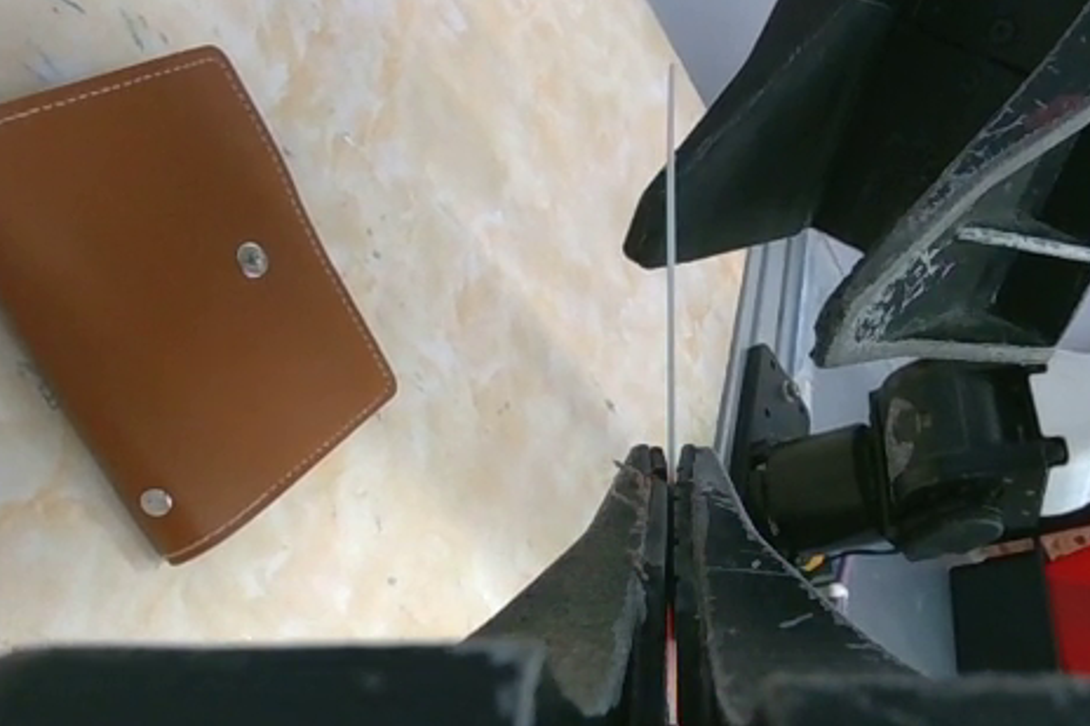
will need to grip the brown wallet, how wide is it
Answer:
~7.8 cm
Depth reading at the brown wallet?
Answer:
~22.7 cm
